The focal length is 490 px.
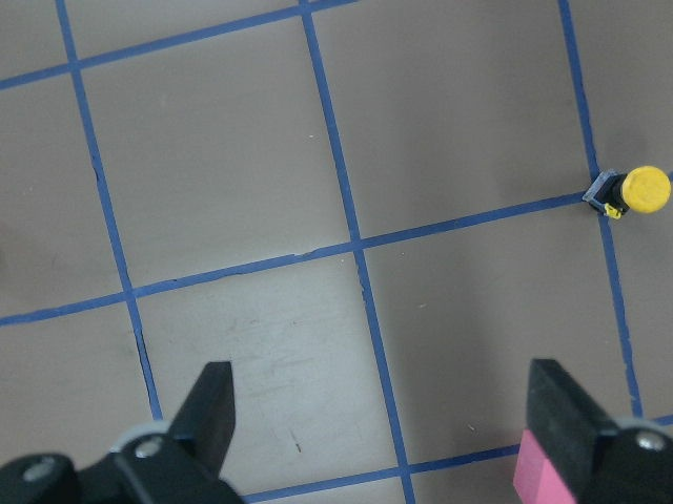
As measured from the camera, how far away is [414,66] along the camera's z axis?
476 millimetres

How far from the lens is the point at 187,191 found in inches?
19.46

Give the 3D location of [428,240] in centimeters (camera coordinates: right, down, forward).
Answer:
(8.2, -0.9, 48.7)

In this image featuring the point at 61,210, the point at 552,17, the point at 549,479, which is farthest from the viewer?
the point at 61,210

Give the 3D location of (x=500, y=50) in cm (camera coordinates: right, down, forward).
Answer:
(14.9, -19.2, 47.1)

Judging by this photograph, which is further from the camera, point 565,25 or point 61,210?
point 61,210

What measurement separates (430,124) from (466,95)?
1.73 inches

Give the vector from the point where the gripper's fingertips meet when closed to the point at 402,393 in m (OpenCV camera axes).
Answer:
(0.046, 0.106, 0.339)

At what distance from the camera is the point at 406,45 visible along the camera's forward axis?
0.475m

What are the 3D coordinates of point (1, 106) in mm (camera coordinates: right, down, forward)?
(-349, -147, 497)

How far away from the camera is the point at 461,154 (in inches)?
18.88

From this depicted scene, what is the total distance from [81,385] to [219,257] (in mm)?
201

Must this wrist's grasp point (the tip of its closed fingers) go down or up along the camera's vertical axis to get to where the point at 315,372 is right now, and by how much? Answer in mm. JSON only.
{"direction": "down", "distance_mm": 86}

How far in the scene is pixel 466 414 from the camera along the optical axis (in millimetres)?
497

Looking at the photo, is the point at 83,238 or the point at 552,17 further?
the point at 83,238

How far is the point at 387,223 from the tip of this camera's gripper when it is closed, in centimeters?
33.6

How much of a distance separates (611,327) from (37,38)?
641mm

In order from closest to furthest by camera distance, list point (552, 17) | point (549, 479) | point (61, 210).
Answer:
point (549, 479), point (552, 17), point (61, 210)

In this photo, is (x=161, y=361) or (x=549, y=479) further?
(x=161, y=361)

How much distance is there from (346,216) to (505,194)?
157 millimetres

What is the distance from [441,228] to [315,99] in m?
0.177

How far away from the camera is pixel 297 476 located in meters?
0.509

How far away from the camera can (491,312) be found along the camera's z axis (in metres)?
0.489

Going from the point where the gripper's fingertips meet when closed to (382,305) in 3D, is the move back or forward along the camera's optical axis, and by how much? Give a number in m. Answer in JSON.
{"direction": "forward", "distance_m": 0.334}

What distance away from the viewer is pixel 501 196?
48.1 centimetres

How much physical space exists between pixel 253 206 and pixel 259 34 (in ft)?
0.552

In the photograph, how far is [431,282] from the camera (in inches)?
19.26
